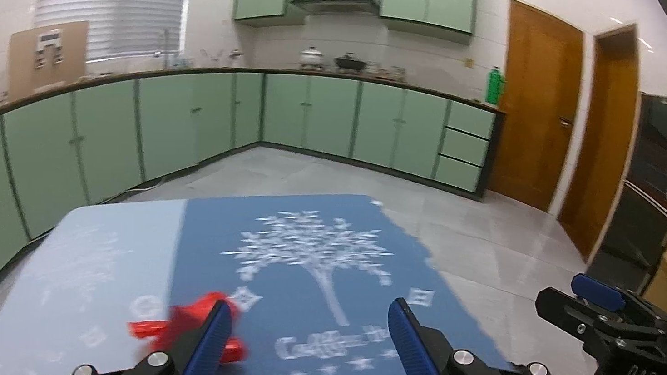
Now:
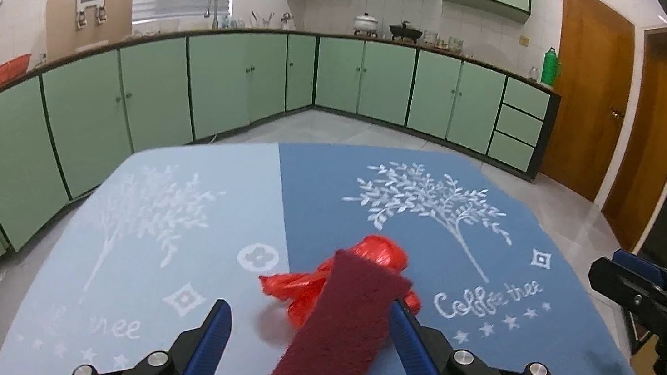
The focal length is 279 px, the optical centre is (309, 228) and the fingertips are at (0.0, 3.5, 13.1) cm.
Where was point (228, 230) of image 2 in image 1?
[128, 283]
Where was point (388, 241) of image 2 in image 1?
[227, 296]
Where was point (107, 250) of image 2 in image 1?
[45, 298]
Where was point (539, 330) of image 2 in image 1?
[393, 370]
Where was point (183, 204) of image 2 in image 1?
[100, 261]
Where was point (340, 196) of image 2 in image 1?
[220, 251]
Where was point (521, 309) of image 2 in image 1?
[377, 350]
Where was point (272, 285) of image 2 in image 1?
[136, 329]
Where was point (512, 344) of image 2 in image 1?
out of view
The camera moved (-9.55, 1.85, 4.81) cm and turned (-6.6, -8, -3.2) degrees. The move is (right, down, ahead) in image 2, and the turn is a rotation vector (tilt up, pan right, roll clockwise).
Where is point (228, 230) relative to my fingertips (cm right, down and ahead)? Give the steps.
In image 1: (128, 283)
Lens distortion: too large to triangulate
Depth by eye ~ 24.5 cm
Right of the camera ~ -7.4 cm
Down from the camera ~ 0.1 cm
Offset = (right, down, depth) - fingertips = (-7.4, 0.1, 24.5) - (0.0, 3.5, 13.1) = (-7.4, -3.4, 11.4) cm
Between the fingers? no
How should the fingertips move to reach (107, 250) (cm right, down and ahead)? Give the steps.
In image 1: (45, 298)
Lens distortion: too large to triangulate
Depth by eye ~ 21.0 cm
Right of the camera ~ -19.0 cm
Down from the camera ~ 2.0 cm
Offset = (right, down, depth) - fingertips = (-19.0, 2.0, 21.0) - (0.0, 3.5, 13.1) = (-19.0, -1.5, 7.9) cm
Between the fingers? no
